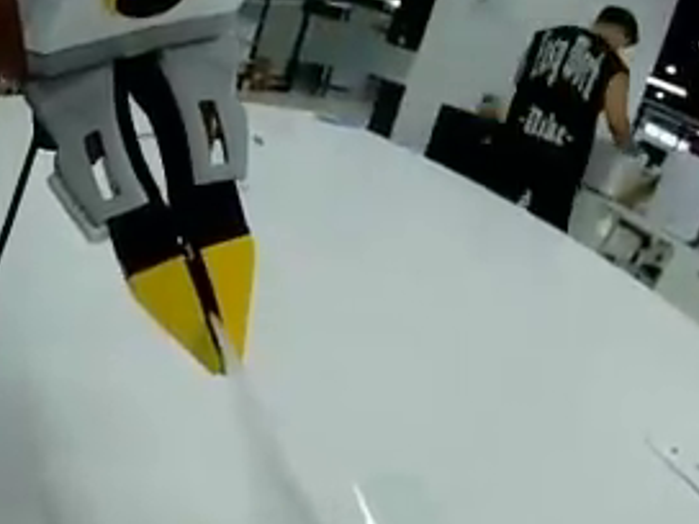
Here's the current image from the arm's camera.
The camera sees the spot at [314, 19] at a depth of 5501mm.
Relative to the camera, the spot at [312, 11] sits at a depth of 5483mm.
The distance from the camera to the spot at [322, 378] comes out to 413mm.
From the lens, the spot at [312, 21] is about 5521mm away.
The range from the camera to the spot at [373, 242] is 741mm.
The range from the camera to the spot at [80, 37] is 146mm.
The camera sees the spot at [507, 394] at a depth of 471mm.
